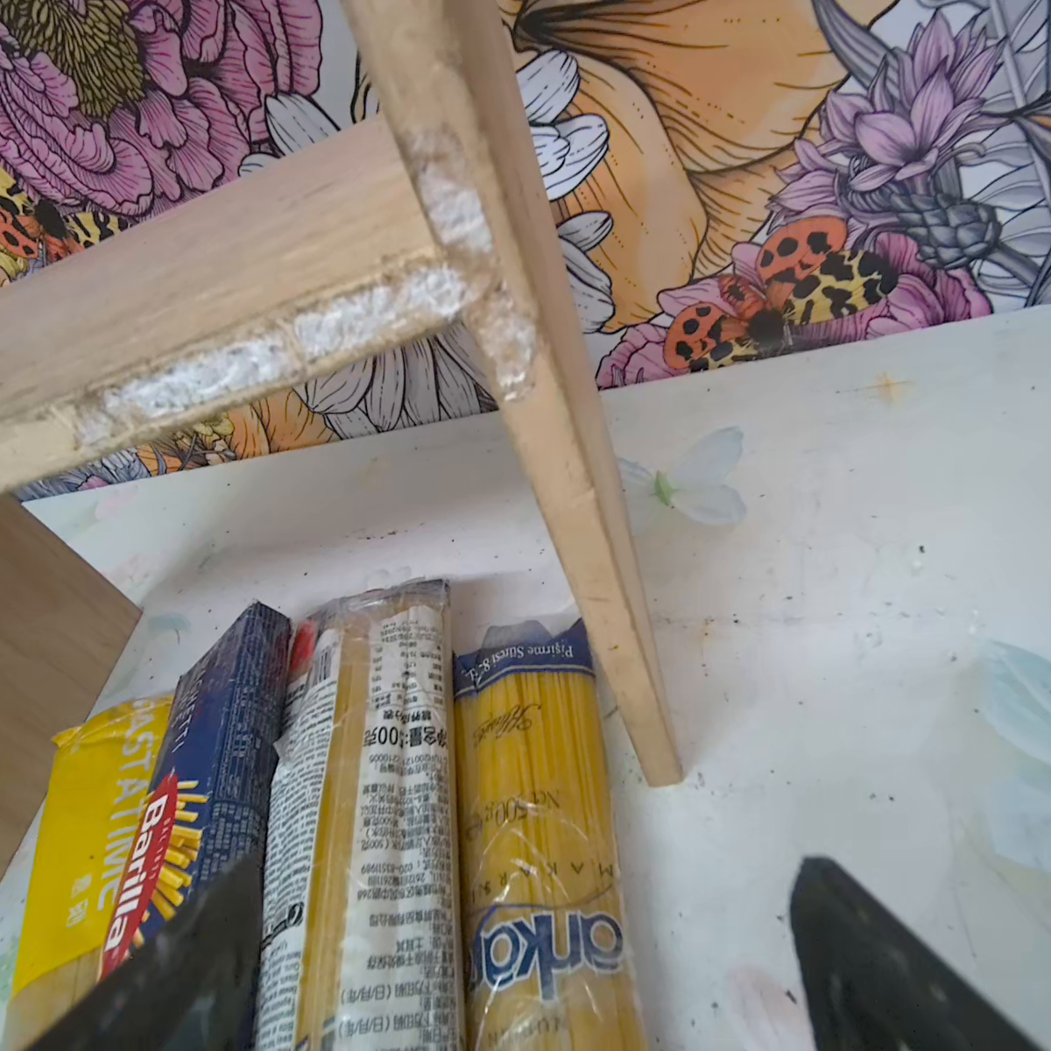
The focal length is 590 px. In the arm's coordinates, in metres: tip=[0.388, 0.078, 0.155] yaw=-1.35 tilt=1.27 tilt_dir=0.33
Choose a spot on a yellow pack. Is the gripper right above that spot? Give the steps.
Yellow pack: pixel (109, 753)
Spot straight below the gripper: (669, 1042)
Offset right in the picture ≈ -0.284 m
Offset up in the picture ≈ 0.130 m
Picture right, in the arm's axes = (cos(yaw), sin(yaw)) = (cos(-1.35), sin(-1.35)) = (0.219, -0.976)
Picture up, in the arm's axes = (-sin(yaw), cos(yaw)) = (0.976, 0.219)
Move = offset right · picture right + offset up · picture up = -0.284 · (0.219, -0.976) + 0.130 · (0.976, 0.219) = (0.065, 0.306) m
Target = tip + move = (0.388, 0.078) + (0.065, 0.306) = (0.453, 0.384) m
Length of the move = √(0.065² + 0.306²) = 0.313 m
Lined up (within 0.02 m)? 0.313 ≥ 0.02, so no
